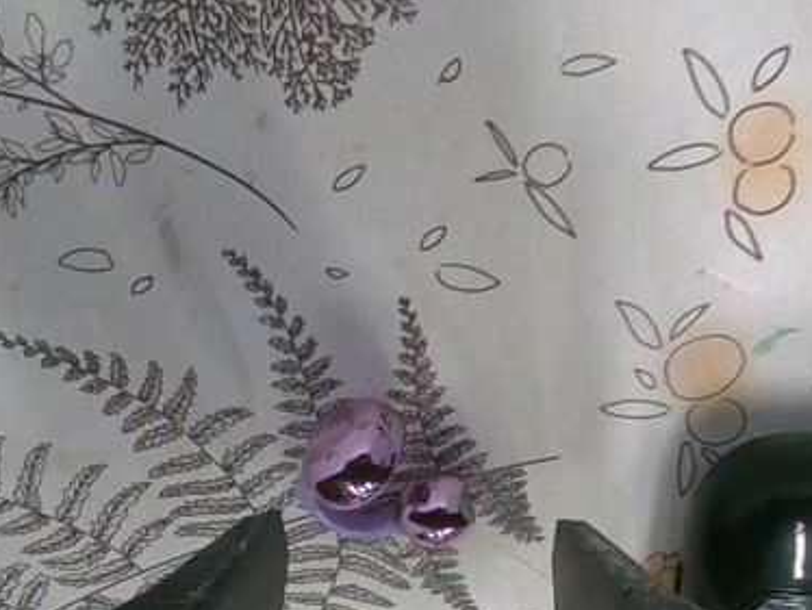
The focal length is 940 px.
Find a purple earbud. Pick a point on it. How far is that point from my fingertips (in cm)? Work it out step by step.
Where the fingertips would meet: at (414, 540), depth ≈ 14.9 cm
Purple earbud: at (357, 504), depth ≈ 15.1 cm
Forward = object depth - fingertip depth = 15.1 - 14.9 = 0.2 cm
Right of the fingertips ≈ -0.9 cm
Down from the fingertips ≈ -0.5 cm
Distance = √(forward² + right² + down²) = √(0.2² + (-0.9)² + (-0.5)²) = 1.0 cm
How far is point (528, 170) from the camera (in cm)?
13.9
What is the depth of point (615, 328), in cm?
14.9
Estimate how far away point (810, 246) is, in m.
0.142
